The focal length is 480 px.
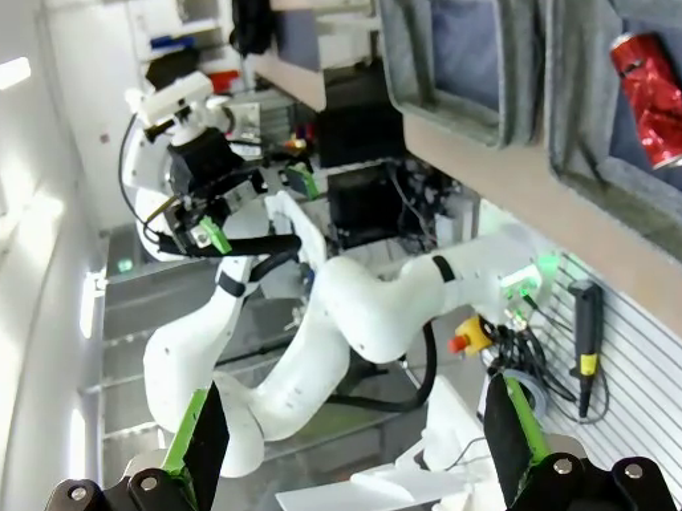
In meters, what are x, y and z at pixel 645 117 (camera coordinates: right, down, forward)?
(0.281, -0.128, 0.375)

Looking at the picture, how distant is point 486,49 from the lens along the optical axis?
63.1 cm

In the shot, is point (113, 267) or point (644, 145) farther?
point (113, 267)

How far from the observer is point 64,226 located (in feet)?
13.840

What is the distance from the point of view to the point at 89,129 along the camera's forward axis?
17.382ft

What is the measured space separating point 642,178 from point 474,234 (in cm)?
196.7

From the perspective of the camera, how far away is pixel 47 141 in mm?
4194

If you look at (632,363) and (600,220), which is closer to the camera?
(600,220)

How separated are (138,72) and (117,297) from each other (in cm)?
274.9

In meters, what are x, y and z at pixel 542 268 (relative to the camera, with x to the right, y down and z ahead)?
(0.370, 0.023, 0.846)

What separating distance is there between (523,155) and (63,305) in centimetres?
393.4

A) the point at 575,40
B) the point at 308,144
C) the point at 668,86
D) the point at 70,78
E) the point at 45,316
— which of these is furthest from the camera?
the point at 70,78

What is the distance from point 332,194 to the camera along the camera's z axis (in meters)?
2.859

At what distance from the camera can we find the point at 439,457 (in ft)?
4.116

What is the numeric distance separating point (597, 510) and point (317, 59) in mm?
1769

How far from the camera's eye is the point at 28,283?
2.945 meters

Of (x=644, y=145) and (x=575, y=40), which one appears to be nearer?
(x=644, y=145)

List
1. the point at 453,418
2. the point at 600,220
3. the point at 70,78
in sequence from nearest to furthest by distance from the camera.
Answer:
the point at 600,220 < the point at 453,418 < the point at 70,78

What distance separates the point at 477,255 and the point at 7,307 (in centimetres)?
281.3

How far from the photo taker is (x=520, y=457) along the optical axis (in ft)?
0.368

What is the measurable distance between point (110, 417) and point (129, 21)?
14.564ft

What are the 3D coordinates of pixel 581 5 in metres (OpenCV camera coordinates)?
(0.250, -0.256, 0.412)

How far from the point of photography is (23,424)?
7.259 feet
